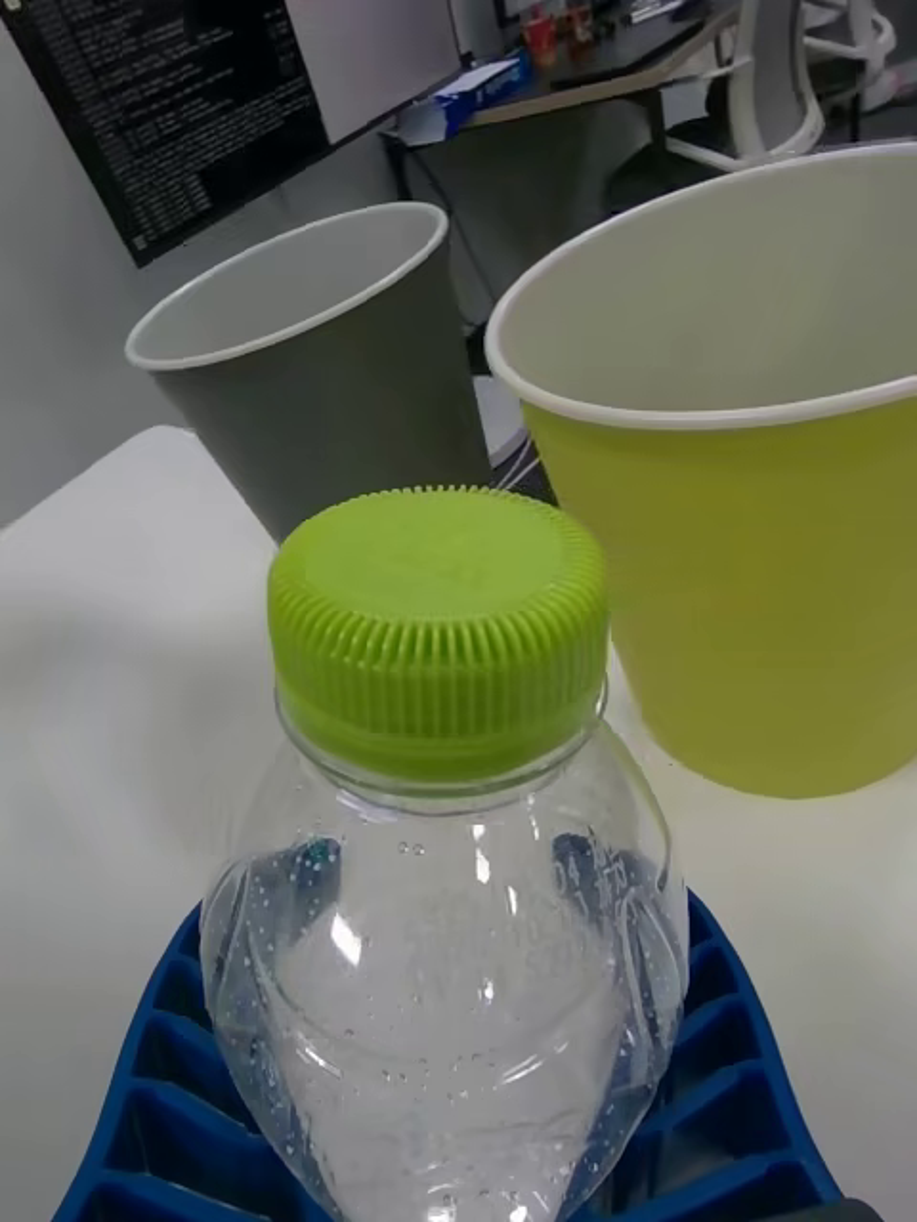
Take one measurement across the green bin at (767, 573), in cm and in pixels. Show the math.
Actual size ≈ 28.2 cm
Opposite edges: (701, 186), (701, 774)
Size in the image = 774 - 186 = 588 px
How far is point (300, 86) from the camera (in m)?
1.70
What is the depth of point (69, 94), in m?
1.38
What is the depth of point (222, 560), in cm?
69.8
